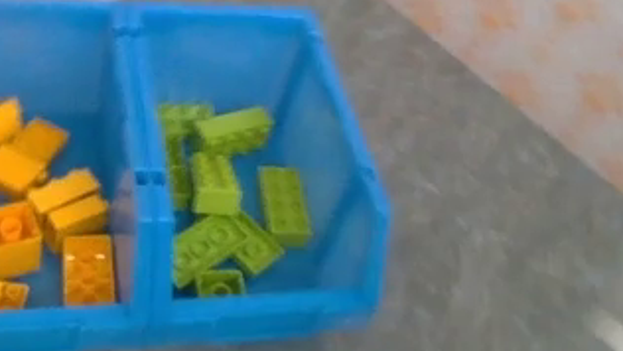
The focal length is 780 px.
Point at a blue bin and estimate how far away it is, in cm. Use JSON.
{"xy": [91, 68], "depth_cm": 61.1}
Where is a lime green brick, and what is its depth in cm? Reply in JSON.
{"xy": [219, 196], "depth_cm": 55.9}
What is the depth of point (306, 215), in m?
0.591
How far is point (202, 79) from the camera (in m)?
0.646
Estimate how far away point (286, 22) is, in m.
0.619
